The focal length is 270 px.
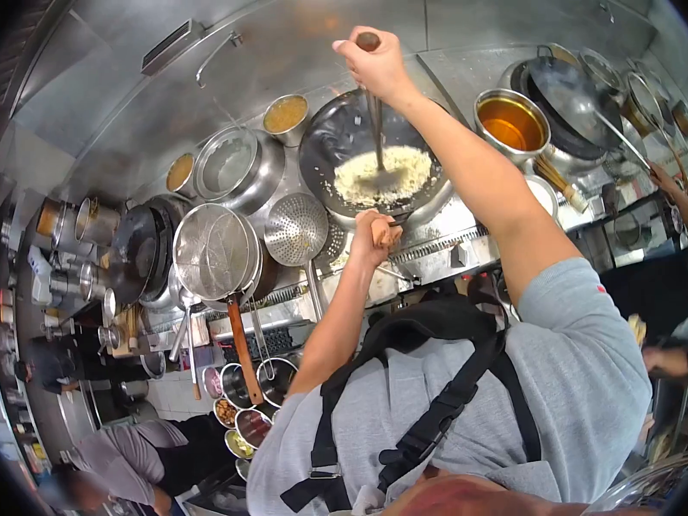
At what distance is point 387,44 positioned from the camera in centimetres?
23.4

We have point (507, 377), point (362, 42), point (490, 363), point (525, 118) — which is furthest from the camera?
point (525, 118)

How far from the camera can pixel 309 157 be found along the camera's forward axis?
719 mm

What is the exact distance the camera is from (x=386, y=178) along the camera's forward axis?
0.624m

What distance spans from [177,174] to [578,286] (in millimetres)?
1341

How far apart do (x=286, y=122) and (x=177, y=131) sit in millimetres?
790

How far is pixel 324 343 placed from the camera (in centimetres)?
44.6

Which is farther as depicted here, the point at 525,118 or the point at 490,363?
the point at 525,118

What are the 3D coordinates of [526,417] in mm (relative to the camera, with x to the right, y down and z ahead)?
(133, 119, 133)

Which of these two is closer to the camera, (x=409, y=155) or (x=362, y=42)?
(x=362, y=42)

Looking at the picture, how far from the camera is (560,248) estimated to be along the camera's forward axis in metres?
0.226

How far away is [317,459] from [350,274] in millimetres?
358

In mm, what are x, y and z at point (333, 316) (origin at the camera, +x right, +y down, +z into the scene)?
(-19, 106, 477)

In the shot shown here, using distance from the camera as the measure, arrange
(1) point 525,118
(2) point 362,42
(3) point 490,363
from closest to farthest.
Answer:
1. (3) point 490,363
2. (2) point 362,42
3. (1) point 525,118

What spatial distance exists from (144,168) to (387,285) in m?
1.533

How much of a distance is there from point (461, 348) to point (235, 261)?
2.212ft

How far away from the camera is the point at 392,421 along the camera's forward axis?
194 millimetres

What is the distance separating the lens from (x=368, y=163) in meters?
0.691

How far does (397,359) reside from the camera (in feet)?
0.937

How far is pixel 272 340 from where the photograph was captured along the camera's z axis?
1584mm

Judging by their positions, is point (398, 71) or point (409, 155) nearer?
point (398, 71)

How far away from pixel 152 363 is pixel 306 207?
1512mm

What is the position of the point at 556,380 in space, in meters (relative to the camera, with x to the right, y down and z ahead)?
(0.164, 0.097, 0.138)
